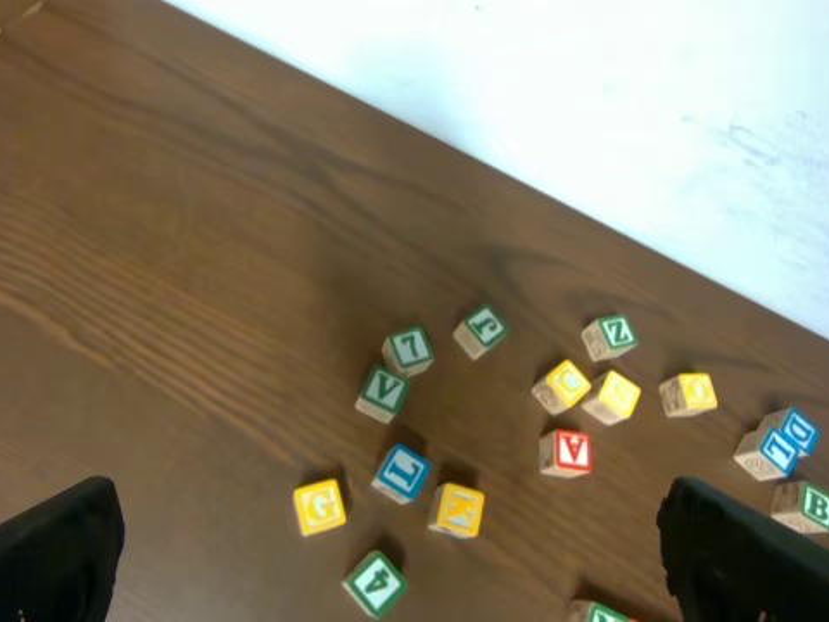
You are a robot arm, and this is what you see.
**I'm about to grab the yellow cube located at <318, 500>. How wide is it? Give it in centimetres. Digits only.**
3.0

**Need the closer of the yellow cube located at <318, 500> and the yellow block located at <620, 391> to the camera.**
yellow cube

